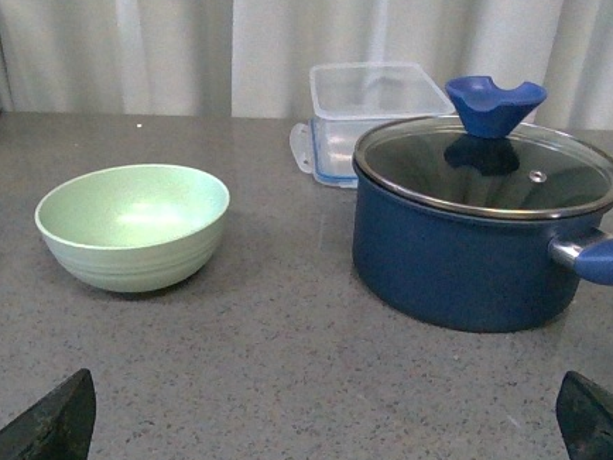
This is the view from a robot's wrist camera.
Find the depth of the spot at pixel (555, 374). About 33.0 cm.
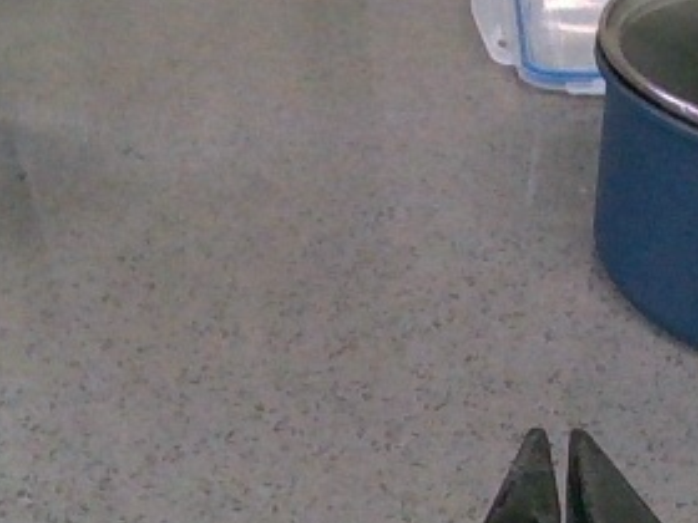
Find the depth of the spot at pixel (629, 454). About 29.1 cm.
